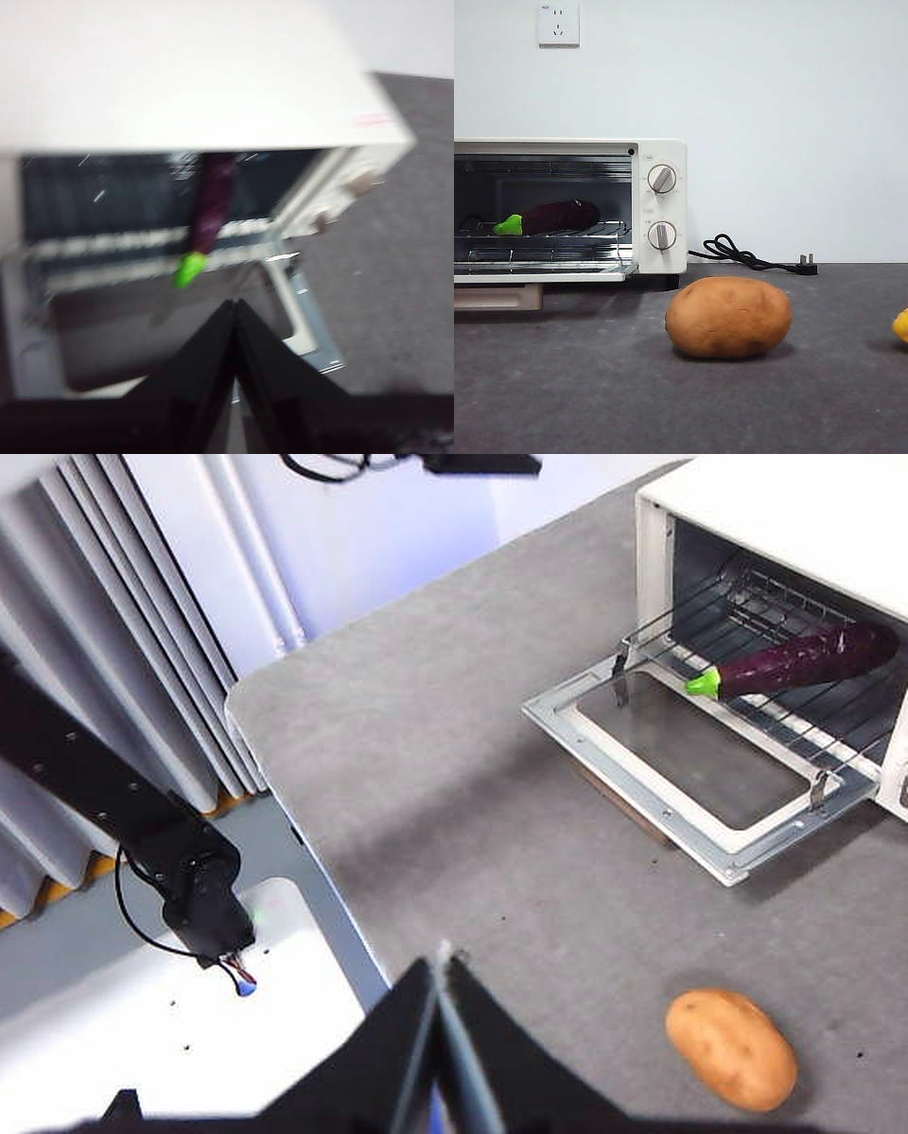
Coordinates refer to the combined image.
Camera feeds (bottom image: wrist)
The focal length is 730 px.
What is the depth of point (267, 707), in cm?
90.7
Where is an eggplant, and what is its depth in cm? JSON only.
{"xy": [803, 657], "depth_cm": 61.2}
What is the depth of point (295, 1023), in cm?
62.2
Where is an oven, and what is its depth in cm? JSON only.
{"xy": [815, 510], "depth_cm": 58.1}
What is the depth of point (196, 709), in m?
1.66
